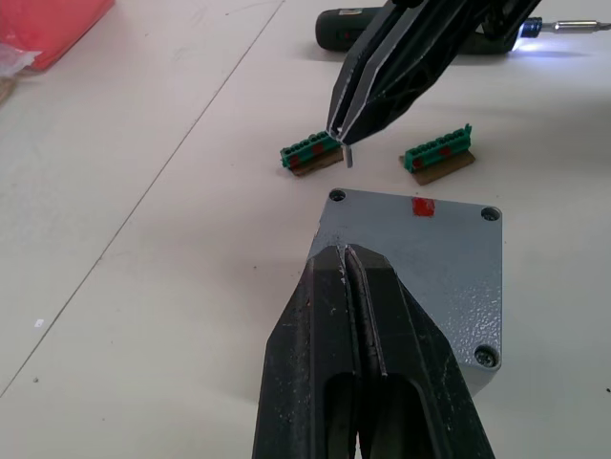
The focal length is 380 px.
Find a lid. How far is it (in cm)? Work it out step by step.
Pixel: (410, 258)
Opposite edges: (348, 188), (501, 314)
Apparent span = √((501 − 348)² + (314 − 188)²) = 198 px
Actual span ≈ 8.3 cm
Depth = focal length × actual span ÷ apparent span = 380 × 8.3 ÷ 198 = 15.9 cm
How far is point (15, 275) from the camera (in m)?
0.26
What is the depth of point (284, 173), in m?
0.28
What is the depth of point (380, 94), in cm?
13.6
